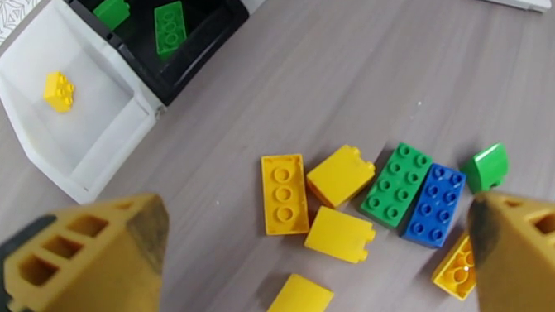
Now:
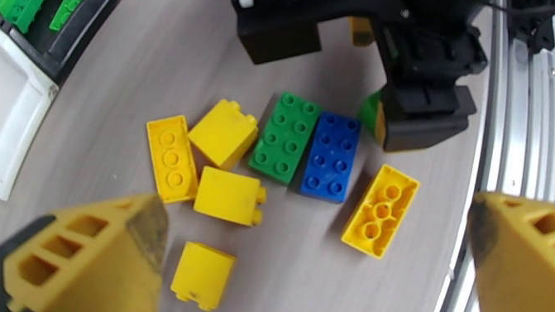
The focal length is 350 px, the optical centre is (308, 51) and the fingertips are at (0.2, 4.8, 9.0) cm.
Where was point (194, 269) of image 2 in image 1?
[294, 298]
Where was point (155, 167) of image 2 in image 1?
[265, 200]
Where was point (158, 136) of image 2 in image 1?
[272, 171]
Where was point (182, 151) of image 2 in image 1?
[295, 188]
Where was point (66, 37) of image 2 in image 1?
[181, 61]
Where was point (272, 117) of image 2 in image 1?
[388, 166]
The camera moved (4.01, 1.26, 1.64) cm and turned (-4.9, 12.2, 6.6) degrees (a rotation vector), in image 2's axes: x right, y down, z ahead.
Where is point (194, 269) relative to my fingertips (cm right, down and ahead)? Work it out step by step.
Match in image 1: (294, 298)
Lens distortion: too large to triangulate
Estimated depth: about 17.4 cm
Right of the camera: about -7.2 cm
Down from the camera: about 13.6 cm
Offset = (right, down, depth) - fingertips = (-7.2, 13.6, 17.4) - (0.2, 4.8, 9.0) = (-7.4, 8.8, 8.4) cm
Between the fingers? no
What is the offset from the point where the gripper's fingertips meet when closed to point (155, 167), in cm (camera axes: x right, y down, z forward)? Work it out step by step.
Match in image 1: (265, 200)
Lens distortion: too large to triangulate
Estimated depth: about 22.5 cm
Right of the camera: about -11.3 cm
Down from the camera: about 8.5 cm
Offset = (right, down, depth) - fingertips = (-11.3, 8.5, 22.5) - (0.2, 4.8, 9.0) = (-11.5, 3.7, 13.5) cm
Between the fingers? no
